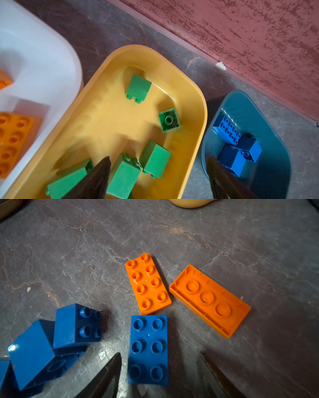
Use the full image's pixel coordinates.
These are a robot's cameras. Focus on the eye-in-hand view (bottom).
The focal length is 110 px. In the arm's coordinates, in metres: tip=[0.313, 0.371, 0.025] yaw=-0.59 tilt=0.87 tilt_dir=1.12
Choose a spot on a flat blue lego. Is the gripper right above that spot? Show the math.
Flat blue lego: pixel (149, 348)
Where the gripper would land: (156, 359)
Error right in the picture: about -0.004 m
Error up in the picture: about 0.008 m
Picture right, in the arm's axes = (cos(yaw), sin(yaw)) = (cos(-0.59), sin(-0.59)) = (0.831, -0.556)
Picture up, in the arm's axes = (-sin(yaw), cos(yaw)) = (0.556, 0.831)
Move = error right * picture right + error up * picture up = -0.004 * (0.831, -0.556) + 0.008 * (0.556, 0.831) = (0.001, 0.009) m
New position = tip + move = (0.313, 0.371) + (0.001, 0.009) = (0.314, 0.380) m
Length of the move = sqrt(0.001^2 + 0.009^2) = 0.009 m
Lined up (within 0.02 m)? 0.009 < 0.02, so yes
